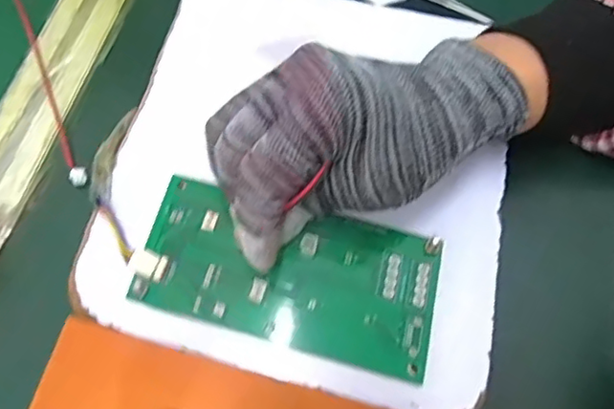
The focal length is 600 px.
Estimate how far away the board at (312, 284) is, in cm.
27.6
